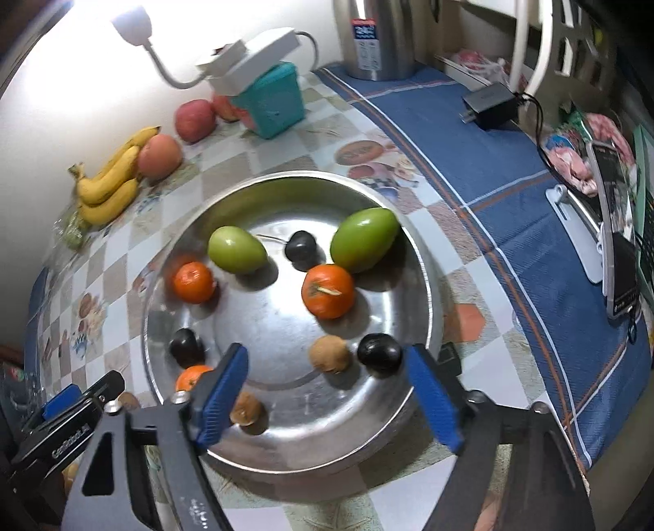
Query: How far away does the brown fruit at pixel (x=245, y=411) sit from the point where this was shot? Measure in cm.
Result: 15 centimetres
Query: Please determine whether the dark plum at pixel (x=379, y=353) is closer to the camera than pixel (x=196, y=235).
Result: Yes
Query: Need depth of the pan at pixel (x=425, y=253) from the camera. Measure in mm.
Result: 152 millimetres
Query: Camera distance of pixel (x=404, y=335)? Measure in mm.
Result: 157 millimetres
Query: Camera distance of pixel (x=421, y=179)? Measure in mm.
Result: 212 millimetres
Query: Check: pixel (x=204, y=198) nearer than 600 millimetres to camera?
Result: Yes
